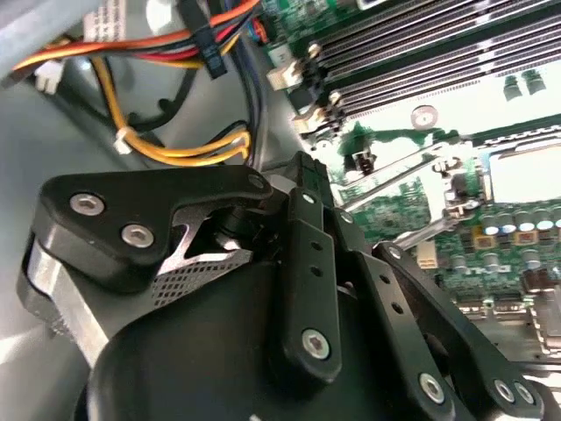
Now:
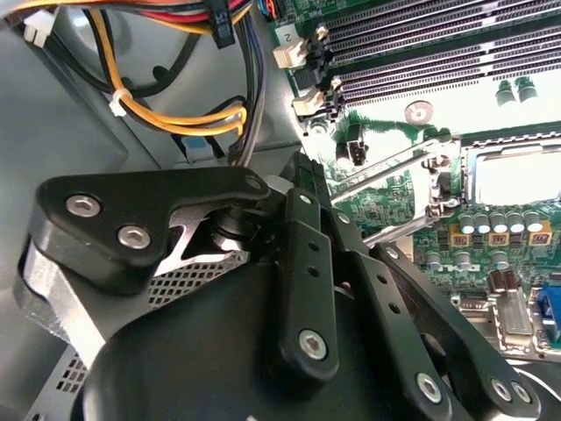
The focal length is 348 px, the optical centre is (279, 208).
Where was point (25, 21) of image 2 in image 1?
[36, 72]
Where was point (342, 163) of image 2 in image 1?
[351, 175]
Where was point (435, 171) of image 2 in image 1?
[447, 174]
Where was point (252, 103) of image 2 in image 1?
[254, 126]
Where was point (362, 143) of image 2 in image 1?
[369, 153]
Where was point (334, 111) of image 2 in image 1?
[335, 126]
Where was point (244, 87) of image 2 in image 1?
[245, 111]
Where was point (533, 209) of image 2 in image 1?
[560, 203]
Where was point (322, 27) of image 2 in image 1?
[313, 45]
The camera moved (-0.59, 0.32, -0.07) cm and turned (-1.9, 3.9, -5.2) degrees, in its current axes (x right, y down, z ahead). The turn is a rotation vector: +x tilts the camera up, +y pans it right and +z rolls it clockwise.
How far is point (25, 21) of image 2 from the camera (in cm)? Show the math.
In image 1: (36, 72)
Lens distortion: small
Without the rotation = (36, 72) rotated by (1.9, -3.9, 5.2) degrees = (10, 27)
Parallax in x = 10 - 25 = -15 px
Pixels from centre = 10 - 279 = -269 px
Depth = (focal length * move right - pixels from centre * move ahead) / parallax = (348 * (-0.59) - (-269) * (-0.07)) / (-15) = (-205.32 - 18.83) / (-15) = -224.15 / (-15) = 14.9 cm
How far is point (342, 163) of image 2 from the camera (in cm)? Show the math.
In image 1: (351, 175)
Lens distortion: small
Without the rotation = (351, 175) rotated by (1.9, -3.9, 5.2) degrees = (330, 169)
Parallax in x = 330 - 342 = -12 px
Pixels from centre = 330 - 279 = 51 px
Depth = (focal length * move right - pixels from centre * move ahead) / parallax = (348 * (-0.59) - 51 * (-0.07)) / (-12) = (-205.32 - (-3.57)) / (-12) = -201.75 / (-12) = 16.8 cm
